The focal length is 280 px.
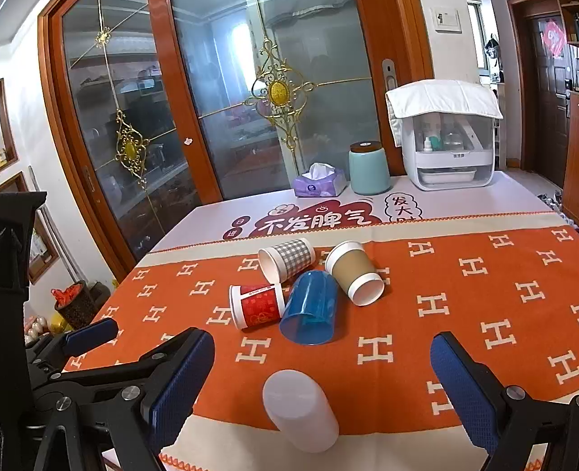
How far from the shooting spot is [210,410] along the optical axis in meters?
0.32

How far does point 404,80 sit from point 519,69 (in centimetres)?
312.8

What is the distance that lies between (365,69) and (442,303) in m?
0.78

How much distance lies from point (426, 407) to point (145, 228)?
1.67 meters

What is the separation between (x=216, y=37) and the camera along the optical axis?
31.54 inches

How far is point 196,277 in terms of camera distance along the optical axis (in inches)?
25.02

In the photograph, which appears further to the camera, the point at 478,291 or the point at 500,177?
the point at 500,177

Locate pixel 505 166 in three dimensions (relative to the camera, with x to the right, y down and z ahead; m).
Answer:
(2.729, -0.972, 2.684)

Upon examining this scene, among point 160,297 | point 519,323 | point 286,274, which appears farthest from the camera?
point 160,297

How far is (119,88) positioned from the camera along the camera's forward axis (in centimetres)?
101.5

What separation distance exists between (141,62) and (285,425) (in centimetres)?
155.3

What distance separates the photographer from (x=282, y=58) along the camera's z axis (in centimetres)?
82.0

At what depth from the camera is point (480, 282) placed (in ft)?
1.27

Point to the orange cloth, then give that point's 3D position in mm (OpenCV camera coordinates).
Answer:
[513,311], at (344, 111, 311)

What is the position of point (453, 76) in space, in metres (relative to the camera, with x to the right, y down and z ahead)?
(0.516, -0.547, 0.690)

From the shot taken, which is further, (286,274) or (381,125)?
(381,125)

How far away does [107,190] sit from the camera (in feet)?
4.16

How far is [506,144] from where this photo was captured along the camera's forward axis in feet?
8.51
